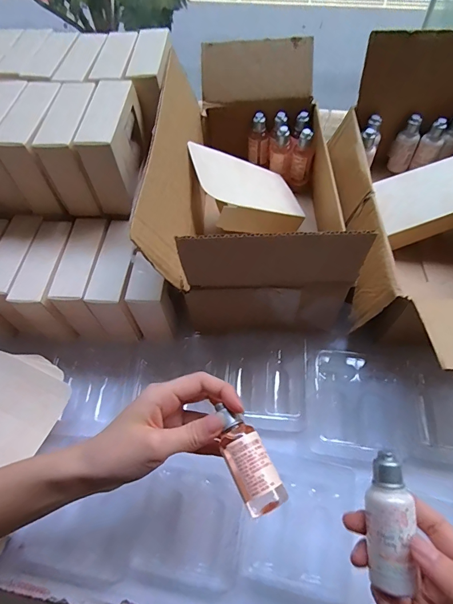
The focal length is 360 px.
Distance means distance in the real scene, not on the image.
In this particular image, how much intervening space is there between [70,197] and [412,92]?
0.46m

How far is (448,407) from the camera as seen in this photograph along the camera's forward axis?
363 millimetres

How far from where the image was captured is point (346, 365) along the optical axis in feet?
1.24

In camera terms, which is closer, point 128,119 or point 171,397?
point 171,397

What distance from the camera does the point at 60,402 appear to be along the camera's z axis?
351 mm

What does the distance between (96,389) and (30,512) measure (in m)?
0.14

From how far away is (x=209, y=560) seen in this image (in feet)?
1.02

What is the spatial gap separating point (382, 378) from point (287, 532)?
0.572ft

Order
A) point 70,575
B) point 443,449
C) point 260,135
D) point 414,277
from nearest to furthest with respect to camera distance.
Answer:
point 70,575 → point 443,449 → point 414,277 → point 260,135

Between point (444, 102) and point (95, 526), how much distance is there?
0.64 m

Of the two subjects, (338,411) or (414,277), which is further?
(414,277)

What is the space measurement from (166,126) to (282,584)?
440 millimetres

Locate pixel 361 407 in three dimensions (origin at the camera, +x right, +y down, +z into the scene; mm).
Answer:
(137, 108, 371)

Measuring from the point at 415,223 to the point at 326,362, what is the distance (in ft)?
0.68

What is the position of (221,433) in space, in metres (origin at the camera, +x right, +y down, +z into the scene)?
(-0.004, 0.096, 0.265)

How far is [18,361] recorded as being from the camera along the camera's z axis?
37.0 centimetres

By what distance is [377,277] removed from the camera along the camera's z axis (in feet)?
1.20

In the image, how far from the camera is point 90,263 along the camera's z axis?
373 mm

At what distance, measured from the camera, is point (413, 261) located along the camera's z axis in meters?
0.46

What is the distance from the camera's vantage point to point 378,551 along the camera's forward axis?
0.22 m

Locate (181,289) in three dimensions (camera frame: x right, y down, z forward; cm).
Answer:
(-4.3, -1.2, 34.7)

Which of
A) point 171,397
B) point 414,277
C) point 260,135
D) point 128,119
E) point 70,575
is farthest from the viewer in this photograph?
point 260,135

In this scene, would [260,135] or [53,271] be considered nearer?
[53,271]
